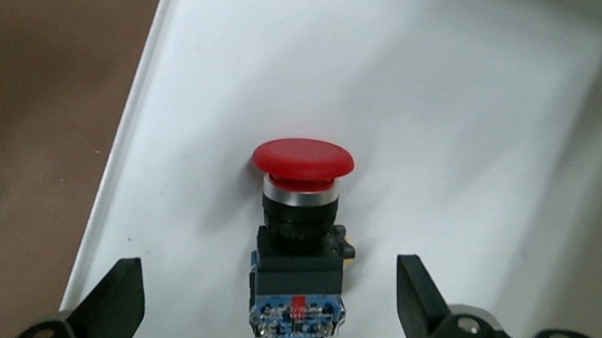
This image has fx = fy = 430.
Query: side-to-side offset of the red cap seen at (x=303, y=165) from fingertips
(in cm)
Result: Right by 1.3 cm
Query: My camera shows the red cap seen at (x=303, y=165); should I move up or down in this frame to point straight at it?
Result: Up
